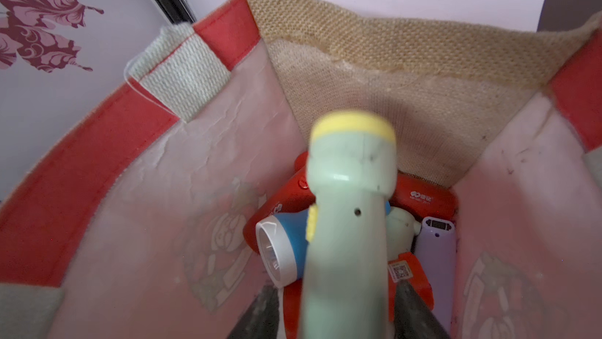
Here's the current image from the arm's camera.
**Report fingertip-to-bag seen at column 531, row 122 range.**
From the fingertips, the distance to the bag comes to 131 mm.

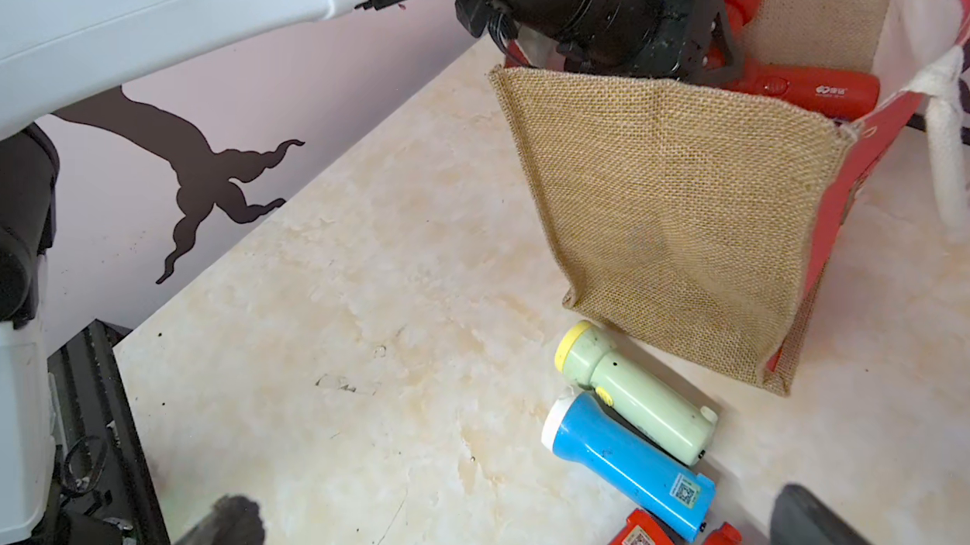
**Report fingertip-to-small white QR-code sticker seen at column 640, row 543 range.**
From the fingertips, the distance to the small white QR-code sticker seen at column 640, row 543 comes to 281 mm.

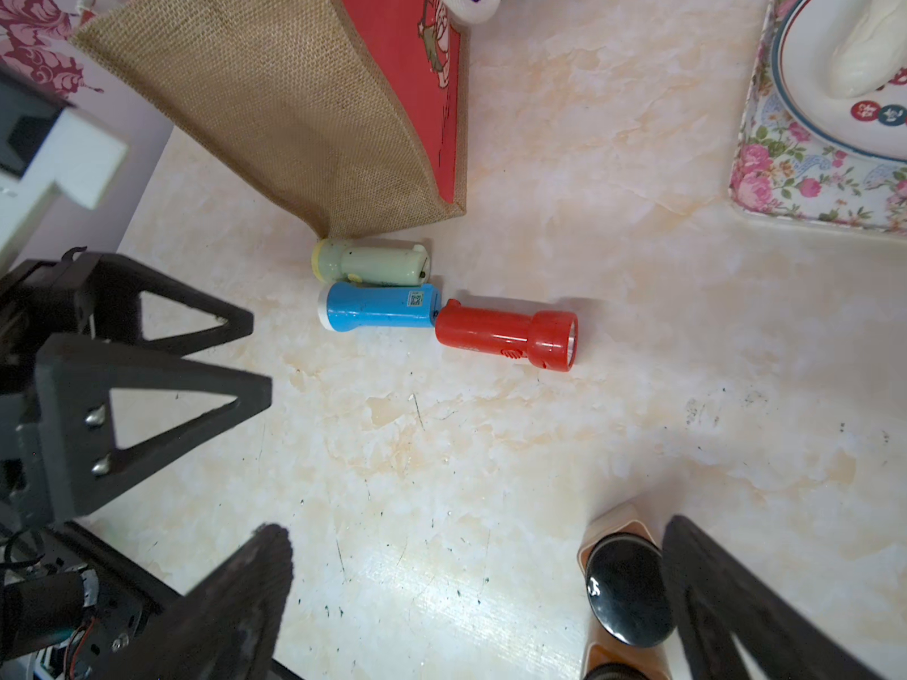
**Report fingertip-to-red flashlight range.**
From the fingertips, the distance to the red flashlight comes to 231 mm.

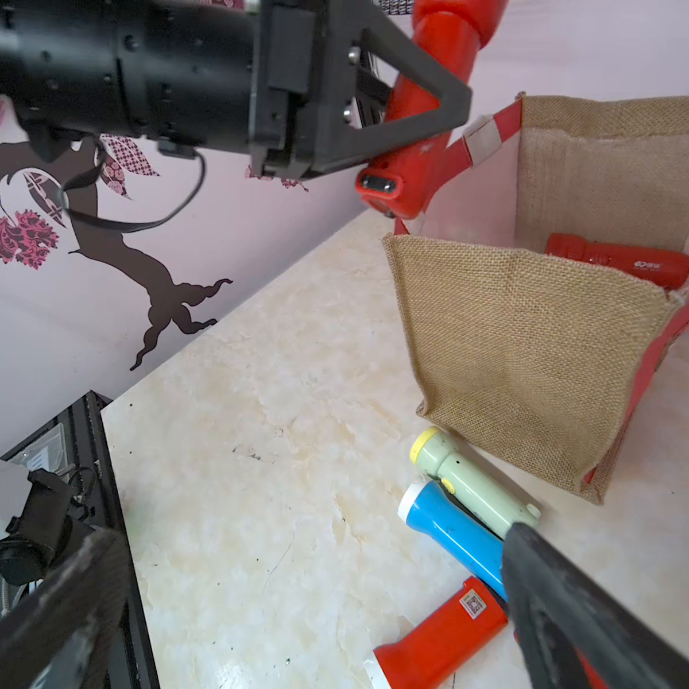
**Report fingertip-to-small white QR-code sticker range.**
From the fingertips, the distance to the small white QR-code sticker comes to 299 mm.

